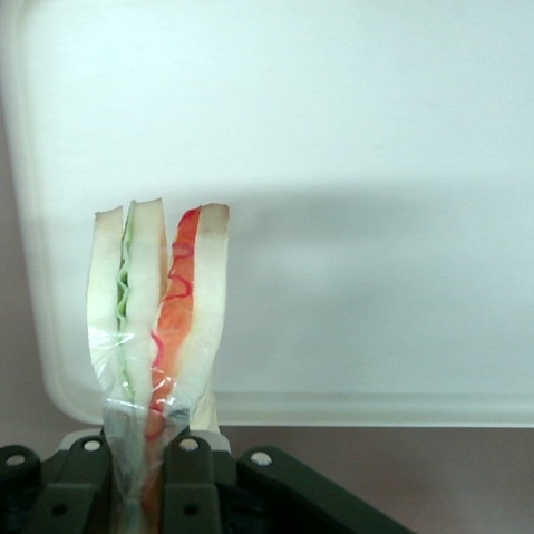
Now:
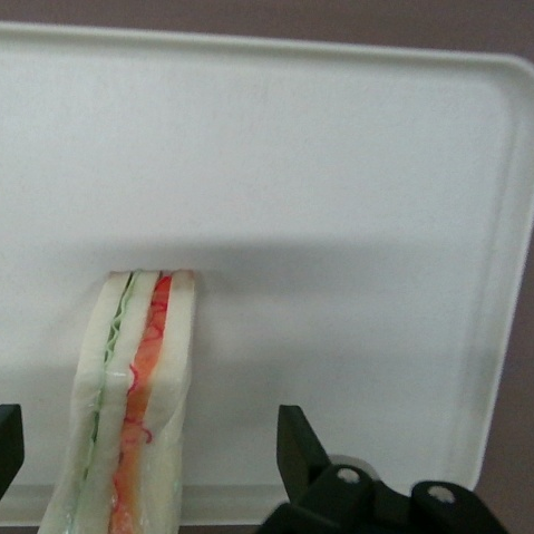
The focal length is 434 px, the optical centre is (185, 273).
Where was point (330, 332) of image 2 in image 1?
[505, 249]
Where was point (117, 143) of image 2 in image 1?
[310, 73]
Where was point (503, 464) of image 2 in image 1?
out of view
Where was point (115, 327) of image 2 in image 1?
moved
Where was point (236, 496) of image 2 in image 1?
[399, 403]
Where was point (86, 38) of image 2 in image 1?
out of view
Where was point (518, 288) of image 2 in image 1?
out of view
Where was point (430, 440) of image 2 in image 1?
out of view
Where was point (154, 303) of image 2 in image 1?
moved
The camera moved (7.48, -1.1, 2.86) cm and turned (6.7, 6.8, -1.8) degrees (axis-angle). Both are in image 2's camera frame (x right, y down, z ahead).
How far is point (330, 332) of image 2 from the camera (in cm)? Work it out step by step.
In image 1: (505, 249)
Lens distortion: small
Corrected for the turn = (505, 249) rotated by (-6.7, -6.8, 1.8) degrees = (432, 308)
Disparity in x = 432 - 330 = 102 px
Pixels from centre = 432 - 185 = 247 px
Depth = (focal length * move right - pixels from centre * move ahead) / disparity = (434 * 7.48 - 247 * 2.86) / 102 = (3246.32 - 706.42) / 102 = 2539.9 / 102 = 24.9 cm
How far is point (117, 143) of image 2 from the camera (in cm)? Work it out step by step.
In image 1: (310, 73)
Lens distortion: small
Corrected for the turn = (310, 73) rotated by (-6.7, -6.8, 1.8) degrees = (257, 139)
Disparity in x = 257 - 117 = 140 px
Pixels from centre = 257 - 185 = 72 px
Depth = (focal length * move right - pixels from centre * move ahead) / disparity = (434 * 7.48 - 72 * 2.86) / 140 = (3246.32 - 205.92) / 140 = 3040.4 / 140 = 21.7 cm
